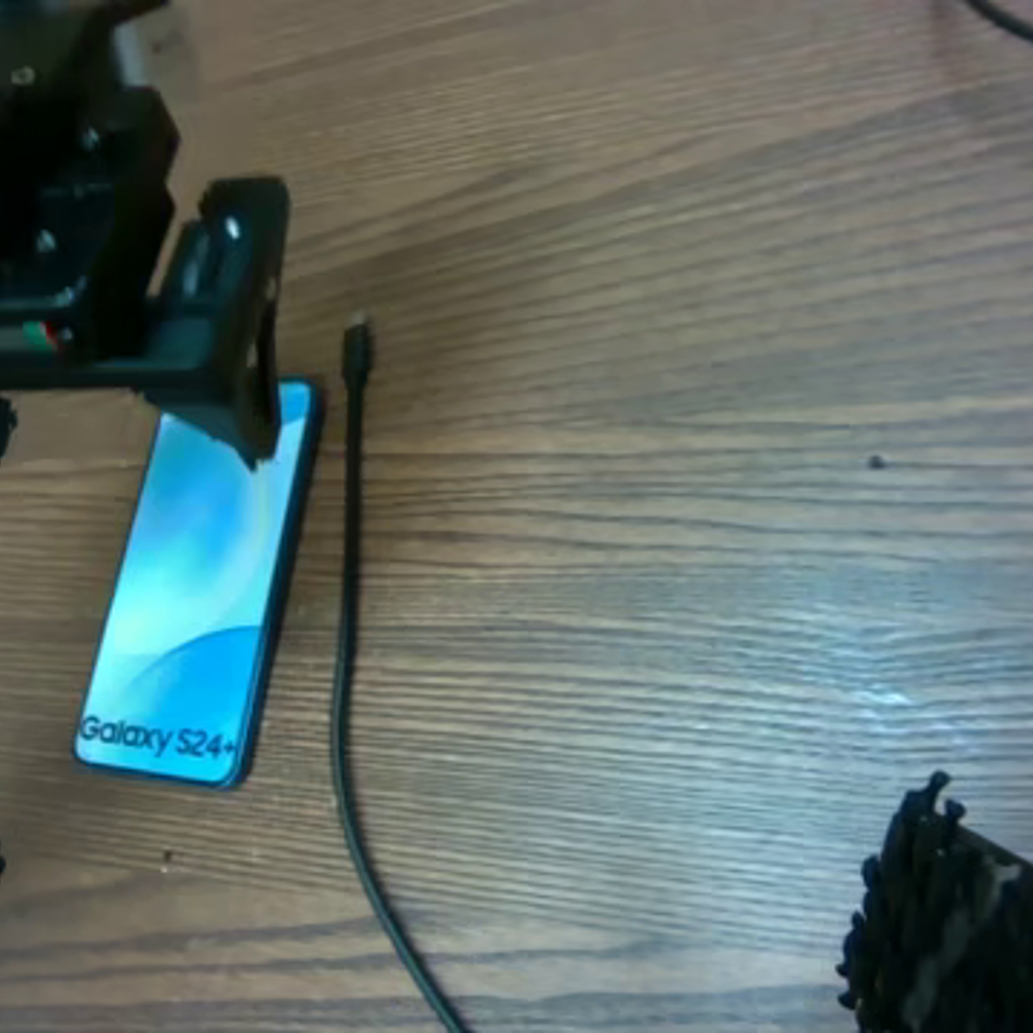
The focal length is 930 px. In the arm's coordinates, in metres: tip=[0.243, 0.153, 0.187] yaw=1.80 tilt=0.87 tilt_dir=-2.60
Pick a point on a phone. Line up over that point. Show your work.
Phone: pixel (170, 707)
Going straight down, the gripper lands at: (663, 876)
Gap right in the image ≈ -0.170 m
Gap up in the image ≈ 0.056 m
Image right, in the arm's axes = (cos(yaw), sin(yaw)) = (cos(1.80), sin(1.80)) = (-0.227, 0.974)
Image up, in the arm's axes = (-sin(yaw), cos(yaw)) = (-0.974, -0.227)
Move = gap right × image right + gap up × image up = -0.170 × (-0.227, 0.974) + 0.056 × (-0.974, -0.227) = (-0.016, -0.178) m
New position = tip + move = (0.243, 0.153) + (-0.016, -0.178) = (0.227, -0.025) m
Length of the move = √((-0.016)² + (-0.178)²) = 0.179 m
Lined up already (within 0.02 m)? 0.179 ≥ 0.02, so no
